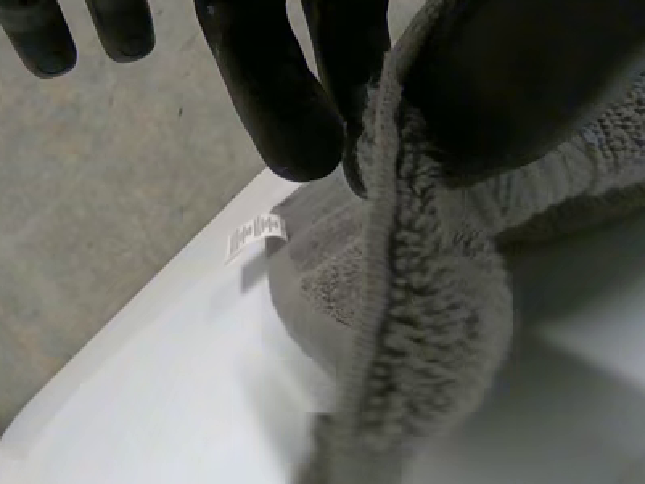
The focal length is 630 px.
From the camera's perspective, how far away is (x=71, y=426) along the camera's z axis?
1.563 ft

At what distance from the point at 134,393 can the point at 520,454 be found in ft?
1.055

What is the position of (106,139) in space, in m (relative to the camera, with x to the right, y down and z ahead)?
(-0.209, -0.100, 0.607)

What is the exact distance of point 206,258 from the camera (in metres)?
0.562

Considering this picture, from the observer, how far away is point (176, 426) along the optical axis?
35.1cm

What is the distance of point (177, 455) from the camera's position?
1.059ft

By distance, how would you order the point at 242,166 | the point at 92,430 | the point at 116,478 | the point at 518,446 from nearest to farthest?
the point at 518,446 → the point at 116,478 → the point at 92,430 → the point at 242,166

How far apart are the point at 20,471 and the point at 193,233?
270 millimetres

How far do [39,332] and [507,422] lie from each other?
0.546 meters

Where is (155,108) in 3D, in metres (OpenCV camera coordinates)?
(-0.165, -0.132, 0.617)

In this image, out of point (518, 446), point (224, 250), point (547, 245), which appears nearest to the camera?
point (518, 446)

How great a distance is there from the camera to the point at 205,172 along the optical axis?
64.5 centimetres

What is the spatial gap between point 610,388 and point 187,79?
0.539 m

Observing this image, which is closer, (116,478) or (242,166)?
(116,478)

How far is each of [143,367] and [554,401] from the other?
1.130ft

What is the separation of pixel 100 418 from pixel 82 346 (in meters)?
0.207

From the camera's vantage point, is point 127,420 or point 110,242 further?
point 110,242

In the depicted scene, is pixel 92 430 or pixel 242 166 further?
pixel 242 166

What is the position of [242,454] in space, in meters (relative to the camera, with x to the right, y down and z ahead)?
(-0.036, 0.095, 0.281)

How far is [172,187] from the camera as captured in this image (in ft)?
2.089

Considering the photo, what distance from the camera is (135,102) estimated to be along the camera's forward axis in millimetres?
611

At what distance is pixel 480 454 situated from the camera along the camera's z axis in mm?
185

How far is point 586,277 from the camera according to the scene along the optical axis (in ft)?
0.676
